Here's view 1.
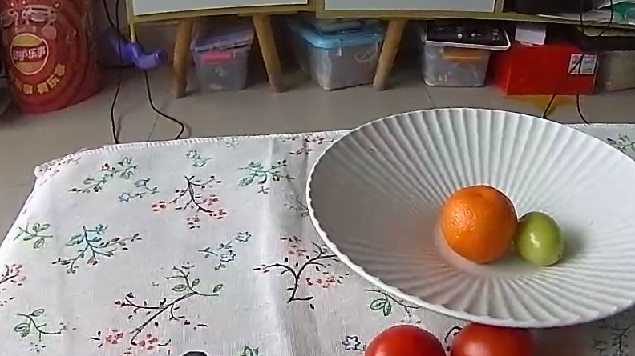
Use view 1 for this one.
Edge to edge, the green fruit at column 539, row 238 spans 1.1 in.
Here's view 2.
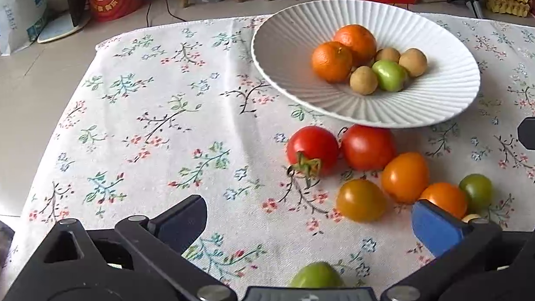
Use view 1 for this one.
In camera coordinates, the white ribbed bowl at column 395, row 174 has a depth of 14.4 in.
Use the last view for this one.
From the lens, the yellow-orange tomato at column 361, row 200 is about 7.6 in away.
